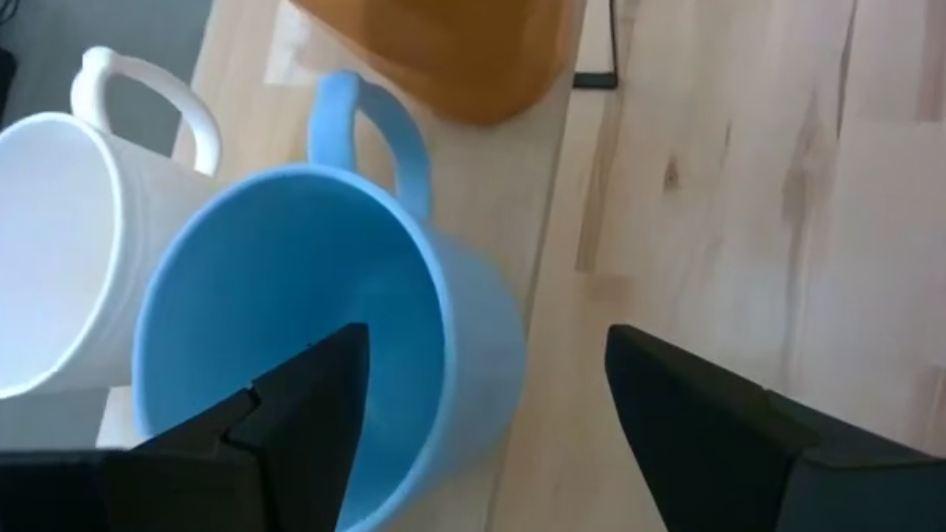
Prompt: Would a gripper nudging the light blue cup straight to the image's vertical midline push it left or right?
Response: right

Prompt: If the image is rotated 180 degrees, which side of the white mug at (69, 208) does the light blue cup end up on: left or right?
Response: left

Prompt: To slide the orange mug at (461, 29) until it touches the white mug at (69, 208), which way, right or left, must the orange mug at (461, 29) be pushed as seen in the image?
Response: left

